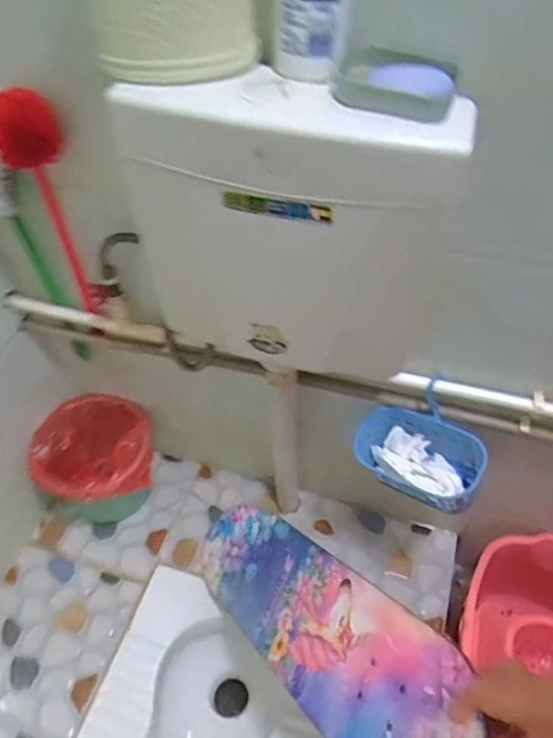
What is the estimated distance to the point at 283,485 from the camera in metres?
1.293

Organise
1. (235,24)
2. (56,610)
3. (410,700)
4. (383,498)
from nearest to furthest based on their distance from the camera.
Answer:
(235,24)
(410,700)
(56,610)
(383,498)

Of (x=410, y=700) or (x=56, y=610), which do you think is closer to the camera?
(x=410, y=700)

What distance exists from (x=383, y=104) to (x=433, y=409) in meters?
0.521

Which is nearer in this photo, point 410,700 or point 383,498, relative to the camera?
point 410,700

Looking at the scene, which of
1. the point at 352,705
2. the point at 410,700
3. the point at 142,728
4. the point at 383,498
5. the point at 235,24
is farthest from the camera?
the point at 383,498

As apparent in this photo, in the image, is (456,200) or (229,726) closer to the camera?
(456,200)

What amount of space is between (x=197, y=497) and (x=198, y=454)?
3.72 inches

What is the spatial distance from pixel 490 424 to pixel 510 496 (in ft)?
1.039

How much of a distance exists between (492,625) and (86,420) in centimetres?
86.2

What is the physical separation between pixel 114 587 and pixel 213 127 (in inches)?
37.72

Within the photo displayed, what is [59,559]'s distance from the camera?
1.220 metres

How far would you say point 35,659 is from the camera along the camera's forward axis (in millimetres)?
1095

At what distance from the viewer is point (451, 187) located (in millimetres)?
544

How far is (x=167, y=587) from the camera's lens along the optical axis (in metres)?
1.191

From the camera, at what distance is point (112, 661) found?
1100 millimetres

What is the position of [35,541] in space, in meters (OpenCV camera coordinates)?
(-0.515, 0.368, 1.251)

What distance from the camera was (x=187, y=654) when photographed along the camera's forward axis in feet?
4.097

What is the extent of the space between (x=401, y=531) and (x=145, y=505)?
0.567 metres

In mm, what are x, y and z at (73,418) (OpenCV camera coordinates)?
(-422, 103, 1215)

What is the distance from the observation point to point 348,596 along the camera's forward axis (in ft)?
2.763

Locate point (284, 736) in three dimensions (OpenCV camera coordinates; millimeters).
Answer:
(14, 633, 1007)

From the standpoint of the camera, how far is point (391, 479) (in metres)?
0.950
